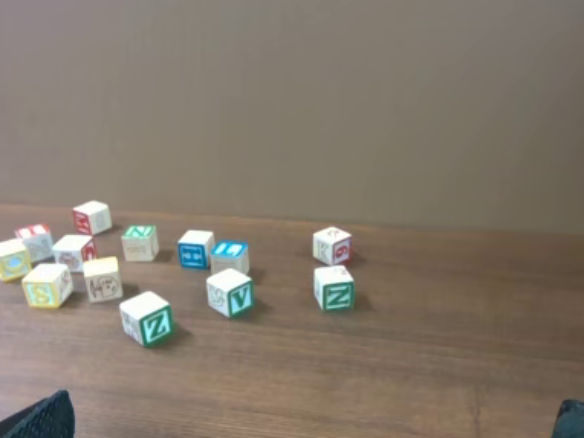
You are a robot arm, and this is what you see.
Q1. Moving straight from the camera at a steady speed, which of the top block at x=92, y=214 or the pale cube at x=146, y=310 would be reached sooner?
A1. the pale cube

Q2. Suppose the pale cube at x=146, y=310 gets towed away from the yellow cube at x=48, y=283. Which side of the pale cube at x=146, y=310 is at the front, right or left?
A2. right

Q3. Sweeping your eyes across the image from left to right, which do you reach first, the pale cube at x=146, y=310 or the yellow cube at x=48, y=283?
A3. the yellow cube

